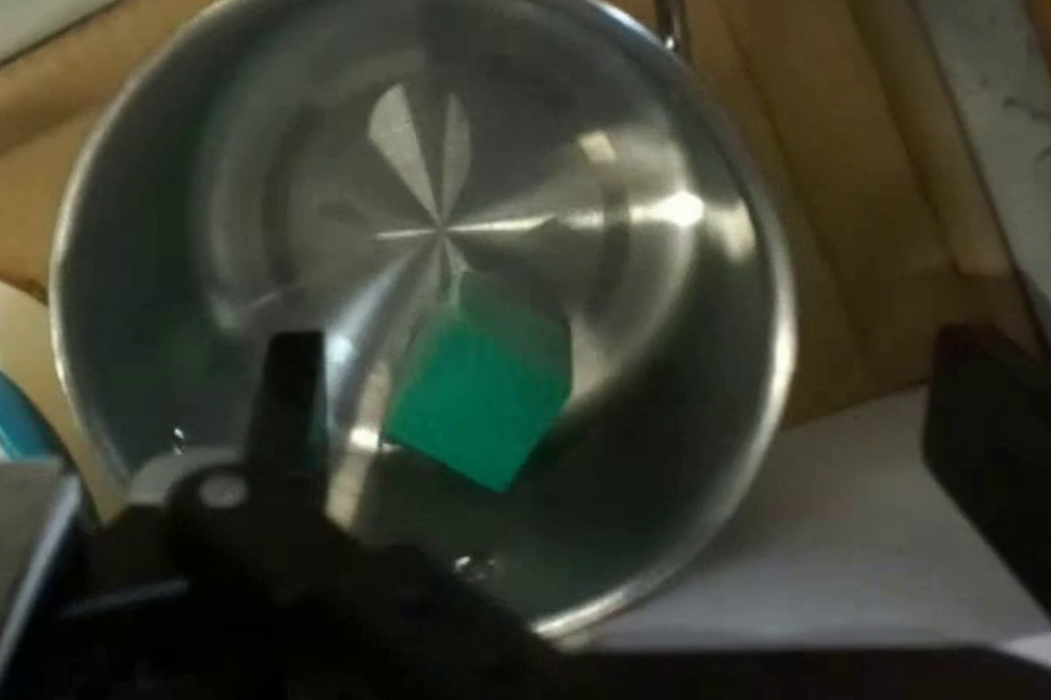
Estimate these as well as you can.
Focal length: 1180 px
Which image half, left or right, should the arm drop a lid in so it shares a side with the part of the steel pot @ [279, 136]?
left
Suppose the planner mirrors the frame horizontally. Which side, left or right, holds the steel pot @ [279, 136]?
right
